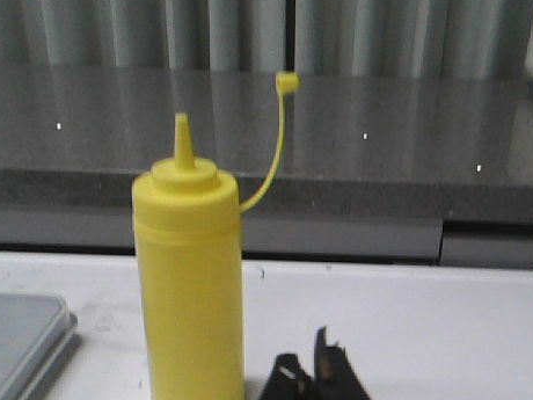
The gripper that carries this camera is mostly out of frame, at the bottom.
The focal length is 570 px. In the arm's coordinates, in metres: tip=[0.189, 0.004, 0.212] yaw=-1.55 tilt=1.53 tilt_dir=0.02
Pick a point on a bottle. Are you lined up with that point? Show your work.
Bottle: at (187, 208)
Spot straight below the gripper: below the picture
Gap right in the picture ≈ -0.068 m
Gap up in the picture ≈ 0.200 m
Picture right, in the arm's axes = (cos(yaw), sin(yaw)) = (cos(-1.55), sin(-1.55)) = (0.021, -1.000)
Picture up, in the arm's axes = (-sin(yaw), cos(yaw)) = (1.000, 0.021)
Move = gap right * picture right + gap up * picture up = -0.068 * (0.021, -1.000) + 0.200 * (1.000, 0.021) = (0.199, 0.072) m
New position = tip + move = (0.189, 0.004) + (0.199, 0.072) = (0.388, 0.076) m
Distance to move = sqrt(0.199^2 + 0.072^2) = 0.212 m
Lined up (within 0.02 m)? 0.212 >= 0.02, so no
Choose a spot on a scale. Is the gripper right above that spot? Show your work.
Scale: at (1, 344)
Spot straight below the gripper: below the picture
Gap right in the picture ≈ -0.220 m
Gap up in the picture ≈ 0.249 m
Picture right, in the arm's axes = (cos(yaw), sin(yaw)) = (cos(-1.55), sin(-1.55)) = (0.021, -1.000)
Picture up, in the arm's axes = (-sin(yaw), cos(yaw)) = (1.000, 0.021)
Move = gap right * picture right + gap up * picture up = -0.220 * (0.021, -1.000) + 0.249 * (1.000, 0.021) = (0.244, 0.225) m
New position = tip + move = (0.189, 0.004) + (0.244, 0.225) = (0.433, 0.229) m
Distance to move = sqrt(0.244^2 + 0.225^2) = 0.332 m
Lined up (within 0.02 m)? 0.332 >= 0.02, so no
